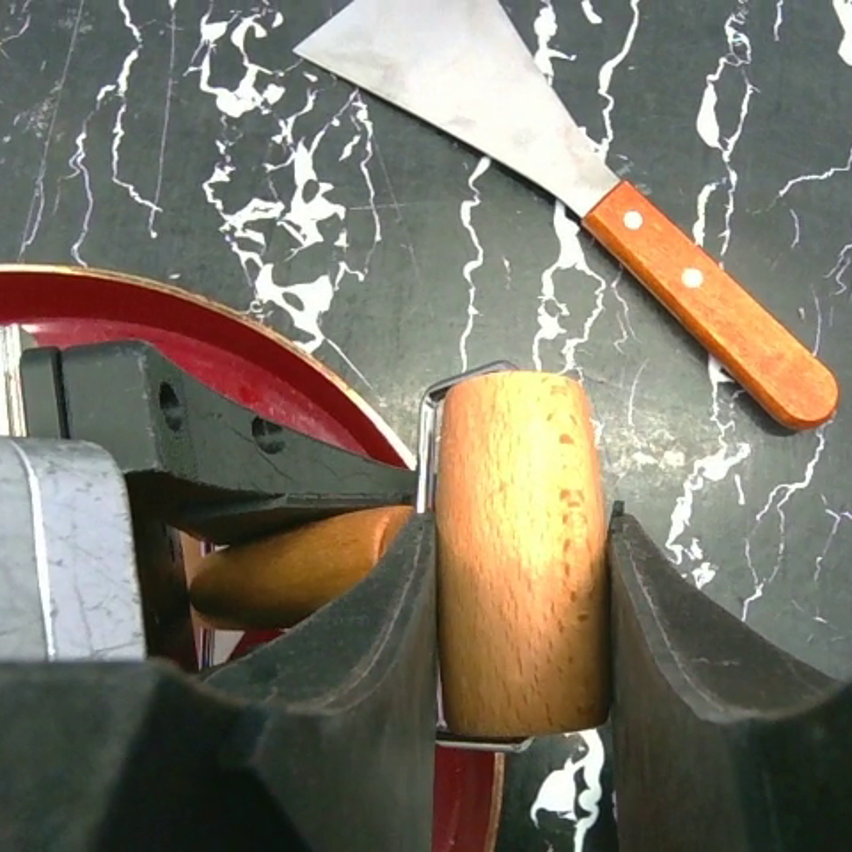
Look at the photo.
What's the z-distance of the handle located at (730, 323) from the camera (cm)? It's about 28.0 centimetres away.
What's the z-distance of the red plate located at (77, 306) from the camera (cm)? It's about 26.1 centimetres away.
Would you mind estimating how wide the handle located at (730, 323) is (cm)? I'd estimate 2.6 centimetres.
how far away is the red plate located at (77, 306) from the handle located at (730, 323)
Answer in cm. It comes to 22.8 centimetres.
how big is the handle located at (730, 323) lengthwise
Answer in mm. Roughly 114 millimetres at its longest.
